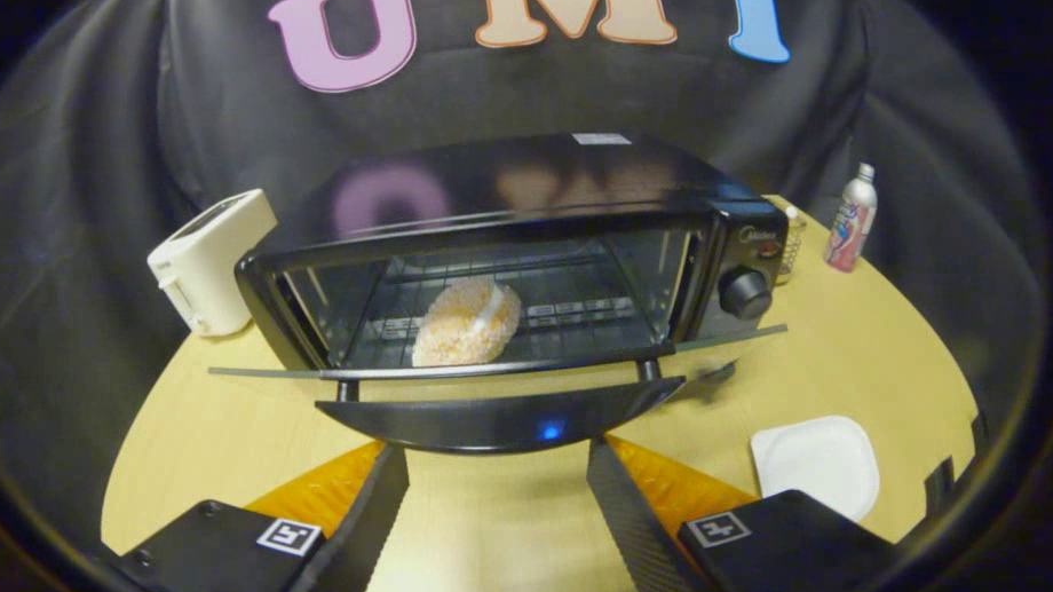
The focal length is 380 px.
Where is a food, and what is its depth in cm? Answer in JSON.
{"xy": [466, 322], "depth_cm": 21.9}
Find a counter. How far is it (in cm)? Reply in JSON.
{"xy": [495, 558], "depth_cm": 19.3}
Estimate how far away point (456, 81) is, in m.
0.52
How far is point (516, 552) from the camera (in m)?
0.20
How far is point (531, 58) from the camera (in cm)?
48.8
